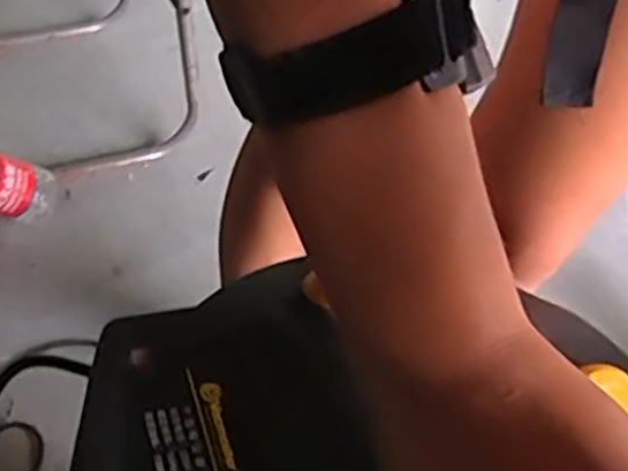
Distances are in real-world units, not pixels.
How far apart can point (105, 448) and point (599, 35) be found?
36.1cm

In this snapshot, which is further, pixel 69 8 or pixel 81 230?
pixel 69 8

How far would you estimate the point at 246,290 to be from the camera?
0.386 metres

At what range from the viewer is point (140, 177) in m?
1.232

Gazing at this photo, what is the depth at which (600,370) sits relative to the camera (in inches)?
14.74

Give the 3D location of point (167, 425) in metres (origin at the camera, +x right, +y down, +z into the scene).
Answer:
(-0.062, 0.080, 0.338)

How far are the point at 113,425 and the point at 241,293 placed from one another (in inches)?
3.48

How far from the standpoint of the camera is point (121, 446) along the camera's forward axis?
1.070ft

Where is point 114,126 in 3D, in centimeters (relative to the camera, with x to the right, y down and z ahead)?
(-34.9, -19.0, 134.8)

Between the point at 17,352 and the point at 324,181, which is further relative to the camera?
the point at 17,352

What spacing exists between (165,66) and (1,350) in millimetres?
671

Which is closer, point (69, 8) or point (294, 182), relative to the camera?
point (294, 182)

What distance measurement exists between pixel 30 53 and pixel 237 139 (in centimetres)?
43.9

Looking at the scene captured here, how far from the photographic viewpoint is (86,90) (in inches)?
54.16

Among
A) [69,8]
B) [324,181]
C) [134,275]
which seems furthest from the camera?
[69,8]

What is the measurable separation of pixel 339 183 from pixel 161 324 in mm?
167

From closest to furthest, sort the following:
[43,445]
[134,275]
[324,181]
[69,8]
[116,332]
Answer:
[324,181] → [116,332] → [43,445] → [134,275] → [69,8]

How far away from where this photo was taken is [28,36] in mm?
1397

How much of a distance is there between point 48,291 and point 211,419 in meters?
0.764

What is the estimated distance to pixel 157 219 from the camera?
1.190 m

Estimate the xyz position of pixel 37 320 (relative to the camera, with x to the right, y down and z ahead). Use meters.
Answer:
(-0.361, 0.113, 1.011)

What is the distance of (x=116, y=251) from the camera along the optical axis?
3.682 feet

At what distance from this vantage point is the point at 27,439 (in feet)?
2.935
